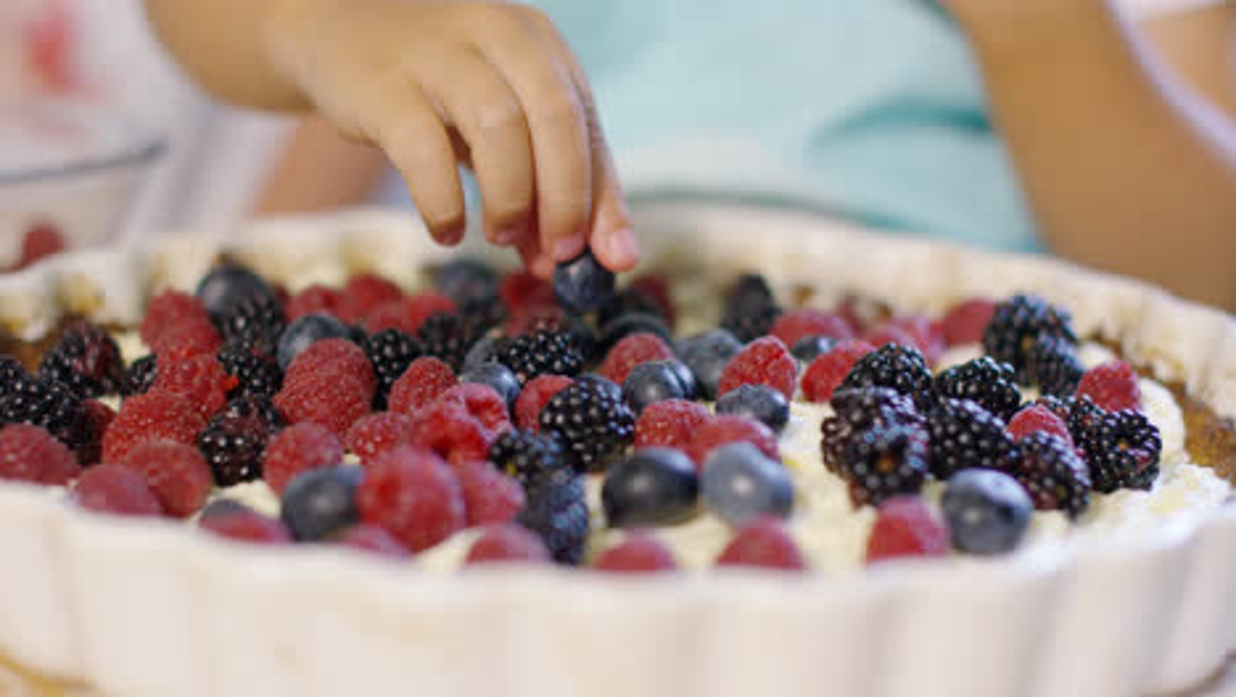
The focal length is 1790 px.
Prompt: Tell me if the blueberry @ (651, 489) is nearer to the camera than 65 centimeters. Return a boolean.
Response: true

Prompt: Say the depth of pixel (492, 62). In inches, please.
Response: 14.6 inches

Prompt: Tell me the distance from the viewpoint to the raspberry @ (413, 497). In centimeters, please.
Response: 31.0 centimeters

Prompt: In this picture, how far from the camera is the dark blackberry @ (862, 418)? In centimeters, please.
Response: 33.9 centimeters

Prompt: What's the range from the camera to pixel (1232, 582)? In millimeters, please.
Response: 315 millimeters

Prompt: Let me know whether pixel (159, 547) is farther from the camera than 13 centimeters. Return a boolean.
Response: true

